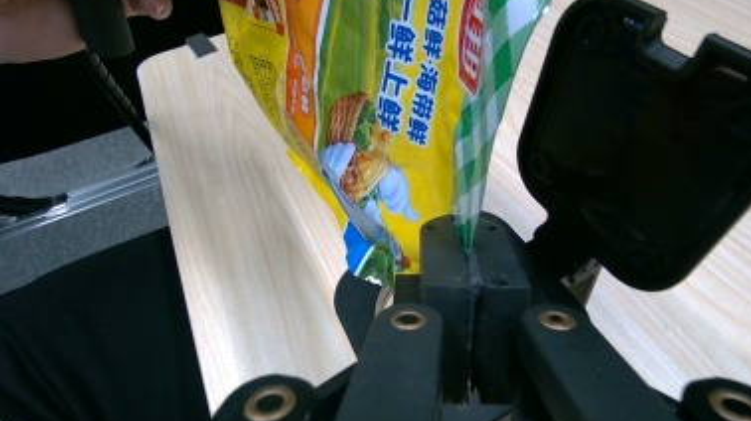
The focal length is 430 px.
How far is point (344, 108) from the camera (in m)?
0.15
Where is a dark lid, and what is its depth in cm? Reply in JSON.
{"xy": [662, 134], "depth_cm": 11.5}
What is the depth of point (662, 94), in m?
0.11
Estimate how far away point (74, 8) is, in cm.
23.9
